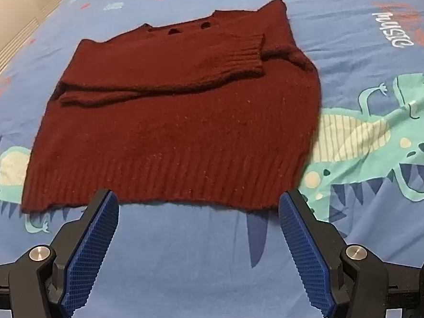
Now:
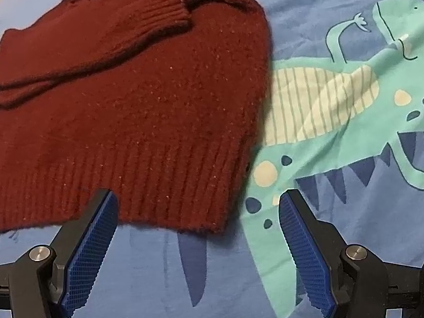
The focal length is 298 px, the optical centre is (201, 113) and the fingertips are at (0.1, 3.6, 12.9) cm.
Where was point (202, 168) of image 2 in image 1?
[270, 171]
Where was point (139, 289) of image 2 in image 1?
[209, 255]
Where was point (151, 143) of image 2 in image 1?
[232, 151]
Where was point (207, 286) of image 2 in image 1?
[264, 253]
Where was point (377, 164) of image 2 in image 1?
[384, 181]
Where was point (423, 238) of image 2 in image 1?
[412, 232]
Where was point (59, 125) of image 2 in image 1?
[148, 128]
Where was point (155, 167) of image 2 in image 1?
[234, 167]
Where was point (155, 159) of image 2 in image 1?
[234, 161]
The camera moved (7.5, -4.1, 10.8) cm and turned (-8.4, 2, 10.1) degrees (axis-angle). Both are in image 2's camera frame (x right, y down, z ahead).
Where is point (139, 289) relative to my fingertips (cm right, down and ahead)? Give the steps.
Match in image 1: (209, 255)
Lens distortion: too large to triangulate
Depth by eye: about 21.6 cm
Right of the camera: about -5.2 cm
Down from the camera: about 14.9 cm
From the fingertips = (right, down, depth) - fingertips = (-5.2, 14.9, 21.6) - (0.1, 3.6, 12.9) = (-5.3, 11.3, 8.7) cm
Is that point where the fingertips would close? no
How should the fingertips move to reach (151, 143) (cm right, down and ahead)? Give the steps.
Match in image 1: (232, 151)
Lens distortion: small
Corrected for the turn = (232, 151) rotated by (8.4, -2, -10.1) degrees = (224, 102)
Shift in x = 224 - 151 = 73 px
Pixels from centre = 224 - 201 = 23 px
Depth = (focal length * move right - pixels from centre * move ahead) / shift = (298 * 7.5 - 23 * 10.8) / 73 = (2235 - 248.4) / 73 = 1986.6 / 73 = 27.2 cm
Right of the camera = (x - centre x) * depth / focal length = (151 - 201) * 27.2 / 298 = -4.6 cm
Down from the camera = (y - centre y) * depth / focal length = (143 - 113) * 27.2 / 298 = 2.7 cm
From the fingertips = (right, down, depth) - fingertips = (-4.6, 2.7, 27.2) - (0.1, 3.6, 12.9) = (-4.7, -0.9, 14.3) cm
Is that point where the fingertips would close? no
